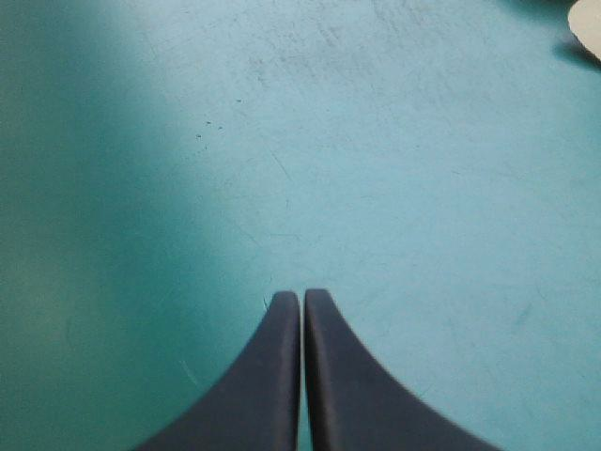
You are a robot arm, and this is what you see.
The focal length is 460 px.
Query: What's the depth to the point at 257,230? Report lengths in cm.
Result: approximately 30.3 cm
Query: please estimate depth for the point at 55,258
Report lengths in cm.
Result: approximately 30.5 cm
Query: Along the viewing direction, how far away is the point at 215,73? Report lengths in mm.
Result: approximately 380 mm
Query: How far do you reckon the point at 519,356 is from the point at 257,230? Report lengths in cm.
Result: approximately 16.7 cm
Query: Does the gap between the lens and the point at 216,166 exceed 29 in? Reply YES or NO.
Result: NO
